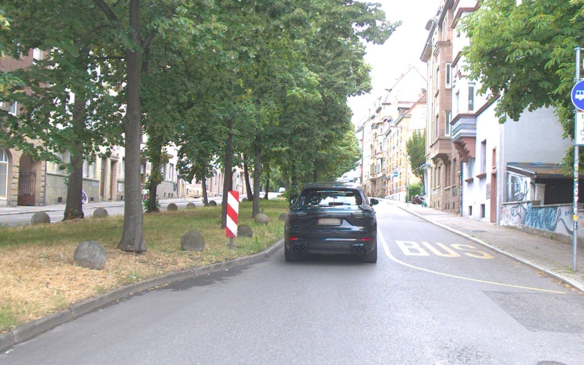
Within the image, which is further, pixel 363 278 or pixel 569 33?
pixel 569 33

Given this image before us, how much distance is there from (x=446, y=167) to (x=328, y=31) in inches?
1396

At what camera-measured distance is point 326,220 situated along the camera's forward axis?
12190 mm

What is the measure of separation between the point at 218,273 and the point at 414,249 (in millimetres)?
6767

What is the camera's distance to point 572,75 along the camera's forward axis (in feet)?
44.8

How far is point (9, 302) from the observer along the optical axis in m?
7.04

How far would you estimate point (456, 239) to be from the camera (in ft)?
65.9

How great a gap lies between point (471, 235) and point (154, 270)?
13.5m

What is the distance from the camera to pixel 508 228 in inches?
966

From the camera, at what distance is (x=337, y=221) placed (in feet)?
40.0

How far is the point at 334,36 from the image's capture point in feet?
40.6

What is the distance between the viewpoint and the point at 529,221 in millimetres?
23215

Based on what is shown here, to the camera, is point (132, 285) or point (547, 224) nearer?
point (132, 285)

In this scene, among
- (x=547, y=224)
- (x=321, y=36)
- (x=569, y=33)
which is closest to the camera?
(x=321, y=36)

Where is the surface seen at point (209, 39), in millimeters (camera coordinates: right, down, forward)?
(-1372, -2270, 10514)

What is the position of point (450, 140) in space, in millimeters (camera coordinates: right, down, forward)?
(10852, -2768, 42476)

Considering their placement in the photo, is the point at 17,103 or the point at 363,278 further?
the point at 363,278

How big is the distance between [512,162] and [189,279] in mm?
20370

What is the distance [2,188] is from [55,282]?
94.1 feet

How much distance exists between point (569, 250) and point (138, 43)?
11744 millimetres

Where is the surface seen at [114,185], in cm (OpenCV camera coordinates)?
(-1372, 26, 4888)

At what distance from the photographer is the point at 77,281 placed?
866cm

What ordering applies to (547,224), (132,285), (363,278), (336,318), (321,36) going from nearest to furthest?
(336,318), (132,285), (363,278), (321,36), (547,224)
